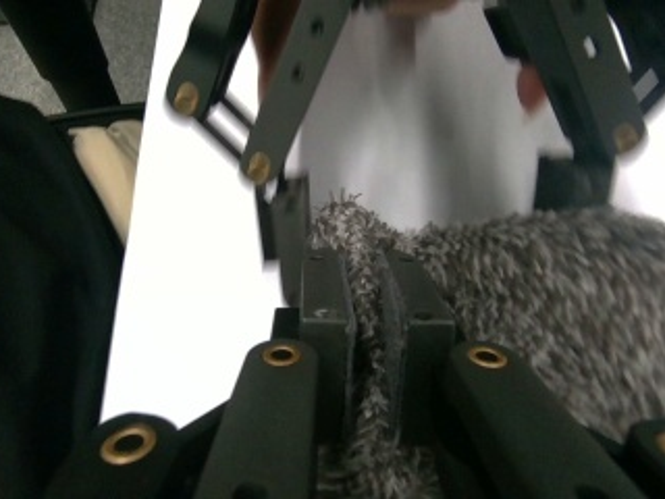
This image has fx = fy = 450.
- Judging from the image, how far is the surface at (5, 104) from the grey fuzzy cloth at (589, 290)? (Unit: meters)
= 0.327
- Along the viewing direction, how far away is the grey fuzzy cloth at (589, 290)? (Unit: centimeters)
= 7.8
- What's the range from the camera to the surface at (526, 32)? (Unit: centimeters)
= 10.0
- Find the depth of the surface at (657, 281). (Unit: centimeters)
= 7.7
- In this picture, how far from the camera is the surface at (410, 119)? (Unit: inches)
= 6.5
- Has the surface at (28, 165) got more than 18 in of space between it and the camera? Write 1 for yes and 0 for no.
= 0
